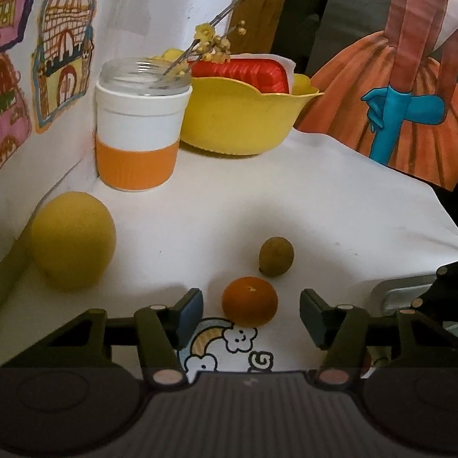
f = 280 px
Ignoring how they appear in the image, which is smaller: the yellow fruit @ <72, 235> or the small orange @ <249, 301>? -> the small orange
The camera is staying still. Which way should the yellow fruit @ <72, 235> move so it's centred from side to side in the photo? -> right
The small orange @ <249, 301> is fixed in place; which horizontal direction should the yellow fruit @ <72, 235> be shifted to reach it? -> right
